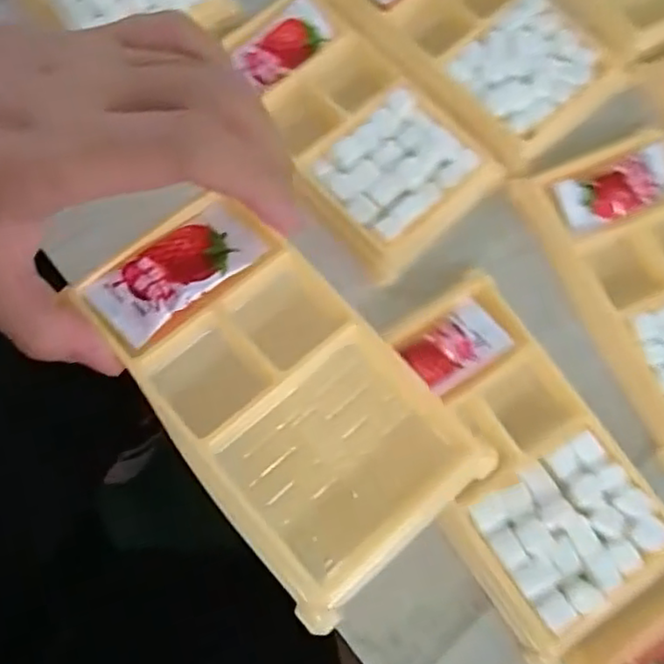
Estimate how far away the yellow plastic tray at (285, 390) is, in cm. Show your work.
Edges: (121, 252), (407, 545)
Real size ≈ 13.4 cm
Size in the image = √((407 - 121)² + (545 - 252)²) = 409 px
Focal length ≈ 660 px
Distance from the camera = focal length × real size / size in the image = 660 × 13.4 / 409 = 21.6 cm
